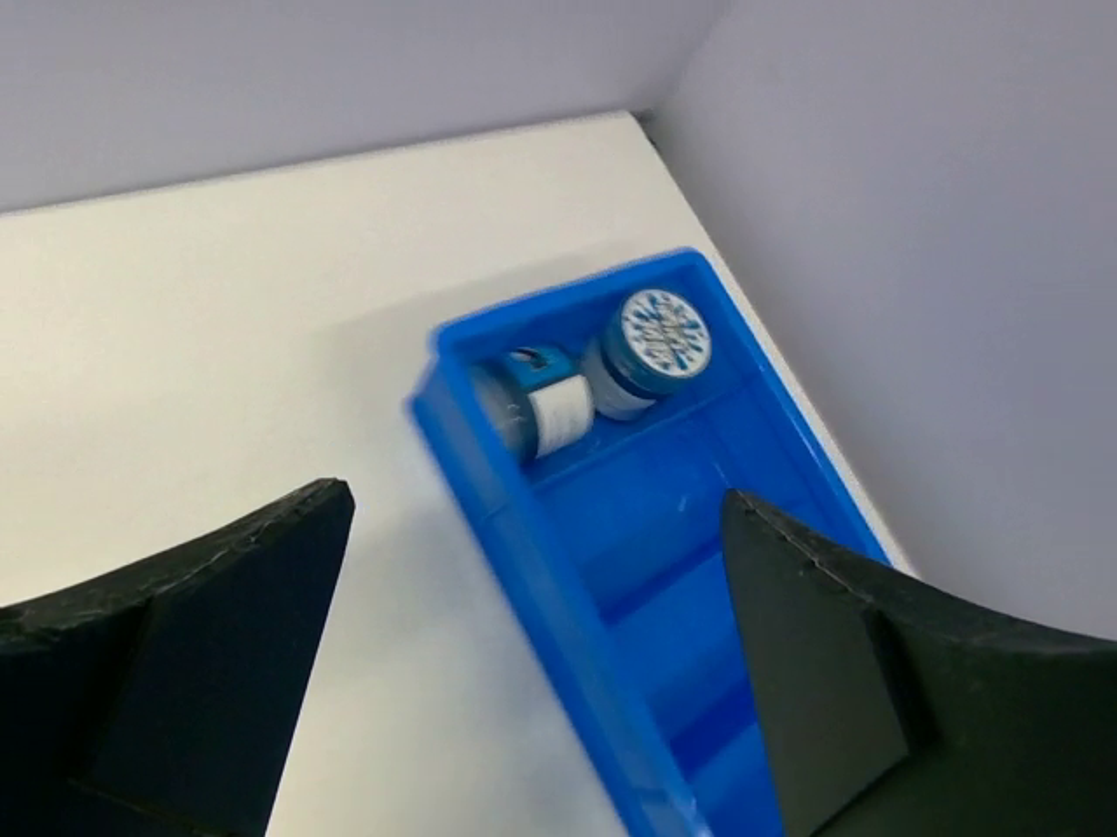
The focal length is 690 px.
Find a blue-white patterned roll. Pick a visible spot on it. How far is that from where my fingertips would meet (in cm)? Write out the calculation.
Where the fingertips would meet: pixel (530, 501), depth ≈ 14.9 cm
Blue-white patterned roll: pixel (653, 347), depth ≈ 40.4 cm
Forward = object depth − fingertip depth = 40.4 − 14.9 = 25.5 cm
Right of the fingertips ≈ 6.2 cm
Down from the fingertips ≈ -6.2 cm
Distance = √(forward² + right² + down²) = √(25.5² + 6.2² + (-6.2)²) = 27.0 cm
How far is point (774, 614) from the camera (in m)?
0.11
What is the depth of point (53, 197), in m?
0.37
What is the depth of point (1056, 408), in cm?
45.3
